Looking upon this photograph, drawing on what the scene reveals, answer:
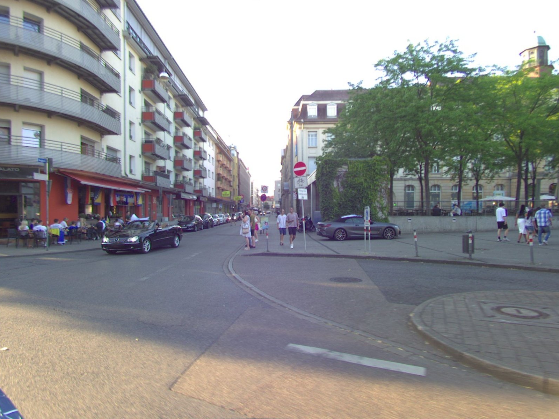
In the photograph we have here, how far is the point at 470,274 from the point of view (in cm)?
938

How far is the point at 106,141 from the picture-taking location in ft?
77.8

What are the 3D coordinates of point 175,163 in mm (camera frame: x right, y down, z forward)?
(-12334, -5223, 40487)

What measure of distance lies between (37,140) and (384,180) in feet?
66.4

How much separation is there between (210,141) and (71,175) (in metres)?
47.7

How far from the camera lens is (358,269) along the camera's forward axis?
10.2 metres

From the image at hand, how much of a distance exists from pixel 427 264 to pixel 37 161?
1803cm

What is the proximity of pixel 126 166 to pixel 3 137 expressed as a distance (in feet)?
32.8

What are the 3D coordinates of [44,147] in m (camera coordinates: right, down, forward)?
(-12.68, -3.27, 18.07)

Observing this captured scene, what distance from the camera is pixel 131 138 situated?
29.1 meters

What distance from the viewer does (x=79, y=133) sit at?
2034cm

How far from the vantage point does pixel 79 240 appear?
793 inches

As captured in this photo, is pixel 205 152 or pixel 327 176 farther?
pixel 205 152

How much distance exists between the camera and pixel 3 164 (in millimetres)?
15795

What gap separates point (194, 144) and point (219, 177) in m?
21.6

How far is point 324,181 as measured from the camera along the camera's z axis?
23.3 m

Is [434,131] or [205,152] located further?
[205,152]

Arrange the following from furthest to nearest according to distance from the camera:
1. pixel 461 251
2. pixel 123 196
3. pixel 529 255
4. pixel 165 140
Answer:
pixel 165 140 → pixel 123 196 → pixel 461 251 → pixel 529 255

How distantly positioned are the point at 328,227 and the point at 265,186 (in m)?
8.14

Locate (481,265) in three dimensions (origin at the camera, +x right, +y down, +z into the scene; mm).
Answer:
(6129, 1657, 10994)

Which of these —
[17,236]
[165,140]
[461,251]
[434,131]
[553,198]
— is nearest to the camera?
[461,251]

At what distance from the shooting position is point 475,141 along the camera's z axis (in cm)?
2274
